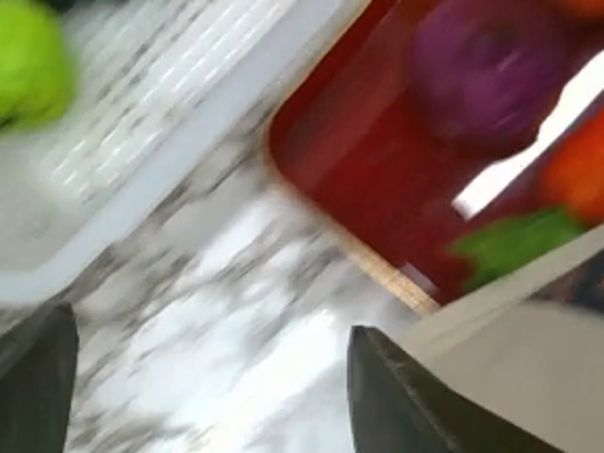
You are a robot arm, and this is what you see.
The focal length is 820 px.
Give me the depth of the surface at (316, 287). Roughly 43 cm.
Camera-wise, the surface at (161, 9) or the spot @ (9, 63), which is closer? The spot @ (9, 63).
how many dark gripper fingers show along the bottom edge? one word Two
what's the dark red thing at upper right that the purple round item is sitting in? a red tray
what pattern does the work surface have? It's white with grey marble-like veining.
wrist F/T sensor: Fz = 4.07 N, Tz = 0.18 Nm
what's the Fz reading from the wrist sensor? 4.07 N
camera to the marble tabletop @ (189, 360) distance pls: Roughly 43 cm.
